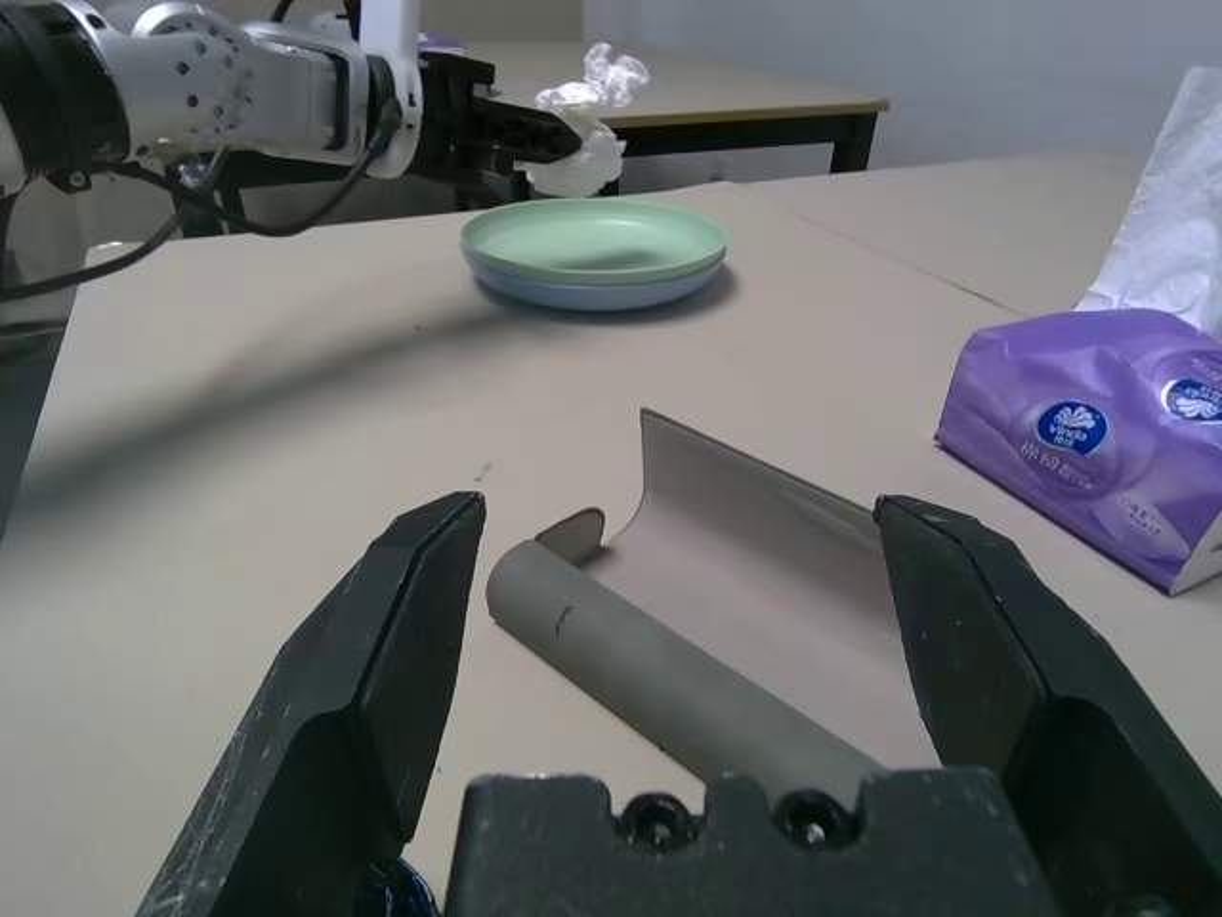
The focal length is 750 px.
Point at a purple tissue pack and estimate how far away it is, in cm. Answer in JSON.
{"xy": [1089, 411], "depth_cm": 29.3}
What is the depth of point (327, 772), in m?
0.077
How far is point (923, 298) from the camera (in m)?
0.531
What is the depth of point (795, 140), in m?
1.281
